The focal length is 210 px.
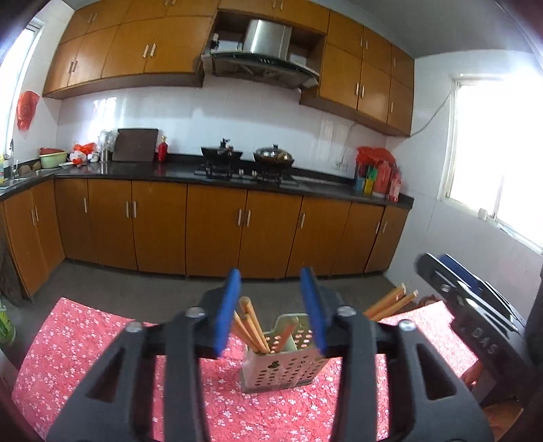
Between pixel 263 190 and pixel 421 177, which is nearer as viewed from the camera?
pixel 263 190

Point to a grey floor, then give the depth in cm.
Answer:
(142, 289), 119.9 cm

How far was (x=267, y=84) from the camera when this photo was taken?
1.560 metres

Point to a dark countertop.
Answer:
(176,171)

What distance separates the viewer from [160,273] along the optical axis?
1407mm

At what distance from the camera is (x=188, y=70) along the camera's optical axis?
42.09 inches

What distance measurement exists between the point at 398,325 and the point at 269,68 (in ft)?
5.288

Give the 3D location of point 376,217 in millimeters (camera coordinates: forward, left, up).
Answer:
(1615, -898, 43)

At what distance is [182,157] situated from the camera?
1.590 meters

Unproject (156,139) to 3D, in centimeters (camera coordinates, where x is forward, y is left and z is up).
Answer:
(145.4, 95.4, 68.7)

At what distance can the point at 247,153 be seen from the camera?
1.739 metres

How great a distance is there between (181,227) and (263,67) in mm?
1249

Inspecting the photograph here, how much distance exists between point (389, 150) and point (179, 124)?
2.156 m

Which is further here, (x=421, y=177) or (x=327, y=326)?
(x=421, y=177)

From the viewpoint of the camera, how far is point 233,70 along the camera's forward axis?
1301 mm

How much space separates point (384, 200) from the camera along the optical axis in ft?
5.415

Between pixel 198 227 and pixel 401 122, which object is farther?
pixel 401 122

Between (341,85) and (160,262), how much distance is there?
6.319 feet

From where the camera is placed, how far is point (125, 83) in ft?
3.569

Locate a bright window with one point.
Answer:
(502,163)

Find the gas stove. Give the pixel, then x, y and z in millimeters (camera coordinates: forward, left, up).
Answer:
[244, 171], at (1465, 189, 361)

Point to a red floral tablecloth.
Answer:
(88,343)
